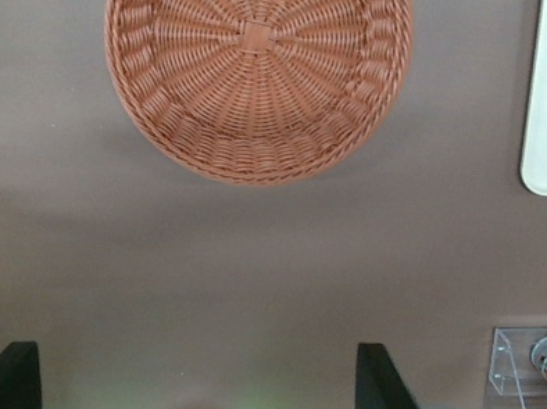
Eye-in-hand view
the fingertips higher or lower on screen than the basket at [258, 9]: lower
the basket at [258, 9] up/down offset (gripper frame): 0.159 m up
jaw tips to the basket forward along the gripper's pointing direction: 0.415 m
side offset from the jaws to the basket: 0.031 m right
